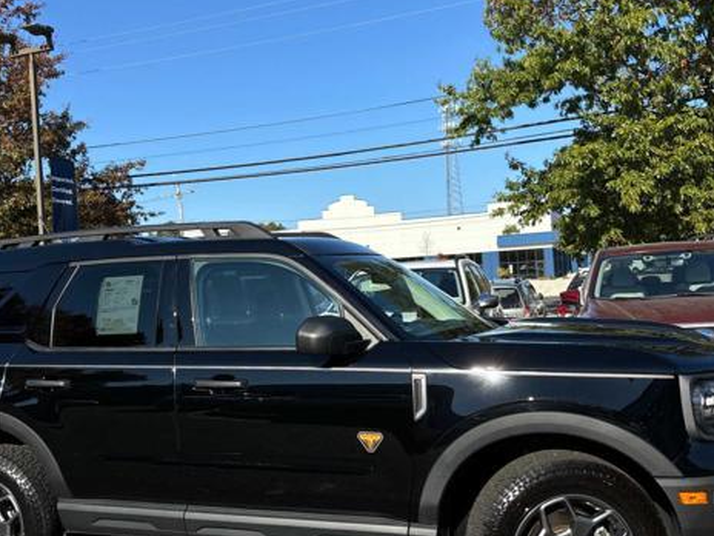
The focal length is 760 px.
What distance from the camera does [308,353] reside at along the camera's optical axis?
10.9 feet

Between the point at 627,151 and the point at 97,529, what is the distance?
11.0 meters

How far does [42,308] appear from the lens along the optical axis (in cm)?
401

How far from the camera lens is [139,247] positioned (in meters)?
3.97

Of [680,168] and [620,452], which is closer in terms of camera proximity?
[620,452]

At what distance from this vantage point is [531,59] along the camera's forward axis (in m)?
13.4

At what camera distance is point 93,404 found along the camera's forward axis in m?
3.70

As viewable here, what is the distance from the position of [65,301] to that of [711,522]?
3.20 m

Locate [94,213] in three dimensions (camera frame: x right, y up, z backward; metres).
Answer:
(-7.11, 1.48, -20.46)

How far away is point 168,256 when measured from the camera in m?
3.87

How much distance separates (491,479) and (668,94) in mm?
11583

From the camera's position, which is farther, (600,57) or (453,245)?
(453,245)

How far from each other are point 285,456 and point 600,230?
11824 millimetres

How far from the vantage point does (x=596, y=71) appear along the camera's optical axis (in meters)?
13.4

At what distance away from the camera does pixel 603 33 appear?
12957 mm

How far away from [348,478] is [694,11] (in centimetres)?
1290

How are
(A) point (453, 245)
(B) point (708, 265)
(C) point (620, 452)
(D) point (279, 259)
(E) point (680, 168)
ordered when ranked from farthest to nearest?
(A) point (453, 245), (E) point (680, 168), (B) point (708, 265), (D) point (279, 259), (C) point (620, 452)

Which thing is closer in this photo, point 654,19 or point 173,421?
point 173,421

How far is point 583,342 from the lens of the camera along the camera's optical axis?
10.9 feet

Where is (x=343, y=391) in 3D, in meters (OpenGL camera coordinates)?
(-0.06, -0.55, -3.35)

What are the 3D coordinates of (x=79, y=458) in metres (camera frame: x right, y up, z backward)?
(-1.39, -0.95, -3.74)

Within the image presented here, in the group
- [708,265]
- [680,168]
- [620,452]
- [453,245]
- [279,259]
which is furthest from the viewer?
[453,245]

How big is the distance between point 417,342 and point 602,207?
11423 mm
